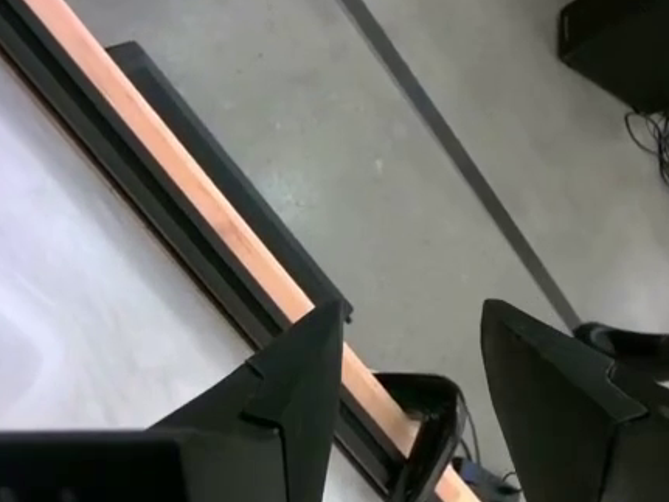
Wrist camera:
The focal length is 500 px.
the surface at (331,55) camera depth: 1.44 m
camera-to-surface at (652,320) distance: 1.88 m
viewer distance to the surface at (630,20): 1.71 m
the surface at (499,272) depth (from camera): 1.55 m
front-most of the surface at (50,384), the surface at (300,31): the surface at (50,384)
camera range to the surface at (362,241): 1.34 m
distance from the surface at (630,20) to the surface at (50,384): 2.10 m
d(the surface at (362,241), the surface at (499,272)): 0.50 m
